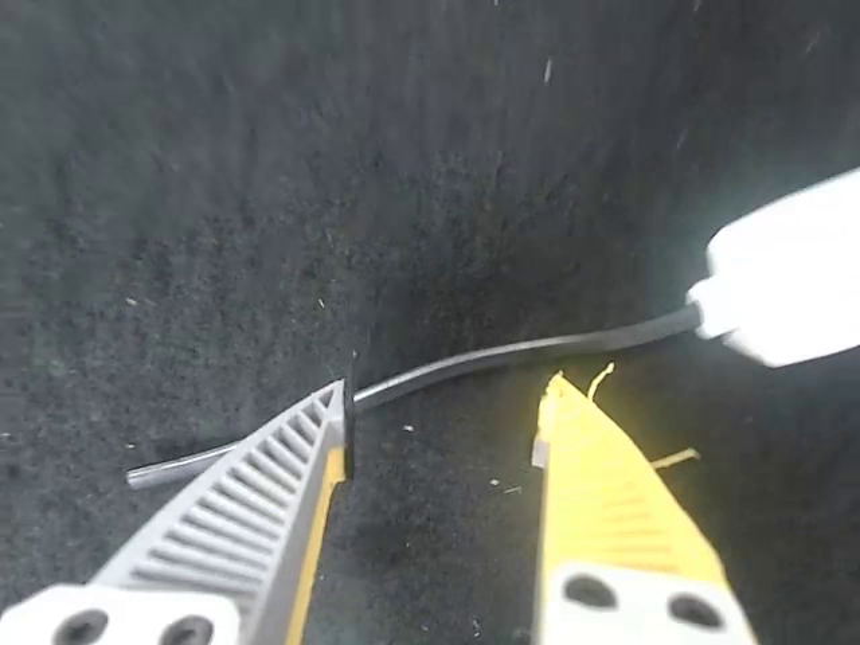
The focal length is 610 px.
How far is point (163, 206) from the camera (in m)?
0.130
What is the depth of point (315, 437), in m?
0.109
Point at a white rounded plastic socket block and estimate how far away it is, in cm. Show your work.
Pixel: (781, 301)
Edges: (774, 202), (774, 366)
Apparent span = 366 − 202 = 164 px
True span ≈ 3.3 cm
Depth = focal length × true span ÷ apparent span = 610 × 3.3 ÷ 164 = 12.3 cm
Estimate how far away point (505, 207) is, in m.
0.134
